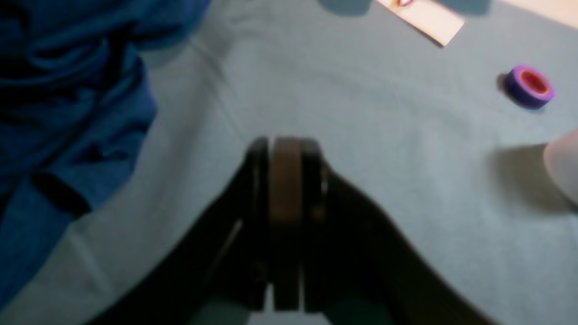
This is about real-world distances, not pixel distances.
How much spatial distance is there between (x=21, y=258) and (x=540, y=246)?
0.348 metres

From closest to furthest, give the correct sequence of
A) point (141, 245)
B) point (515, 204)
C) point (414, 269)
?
point (414, 269) → point (141, 245) → point (515, 204)

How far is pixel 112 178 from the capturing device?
23.1cm

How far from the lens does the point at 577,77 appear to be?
47.7 centimetres

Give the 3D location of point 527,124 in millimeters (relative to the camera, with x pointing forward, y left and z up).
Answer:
(397, -234, 37)

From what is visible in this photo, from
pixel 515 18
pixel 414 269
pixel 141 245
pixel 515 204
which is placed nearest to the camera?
pixel 414 269

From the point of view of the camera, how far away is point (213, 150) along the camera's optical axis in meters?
0.267

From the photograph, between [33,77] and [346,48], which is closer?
[33,77]

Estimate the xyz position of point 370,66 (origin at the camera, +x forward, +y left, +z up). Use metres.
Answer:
(0.370, -0.073, 0.085)

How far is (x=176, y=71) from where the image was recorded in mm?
295

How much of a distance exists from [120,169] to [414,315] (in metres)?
0.212

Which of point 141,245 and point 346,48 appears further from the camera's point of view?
point 346,48

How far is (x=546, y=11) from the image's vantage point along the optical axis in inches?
21.51

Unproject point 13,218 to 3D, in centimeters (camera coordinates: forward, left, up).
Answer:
(19.8, 13.4, -2.7)

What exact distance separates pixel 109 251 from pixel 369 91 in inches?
9.40

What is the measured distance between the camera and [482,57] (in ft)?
1.432

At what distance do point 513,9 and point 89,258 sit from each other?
0.551 meters

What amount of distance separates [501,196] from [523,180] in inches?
1.43

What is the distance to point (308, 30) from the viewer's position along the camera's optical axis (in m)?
0.369

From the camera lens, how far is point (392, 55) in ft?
1.276

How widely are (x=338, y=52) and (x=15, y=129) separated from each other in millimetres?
252

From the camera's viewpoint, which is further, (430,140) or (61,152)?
(430,140)

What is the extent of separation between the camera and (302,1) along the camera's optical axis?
1.281 feet
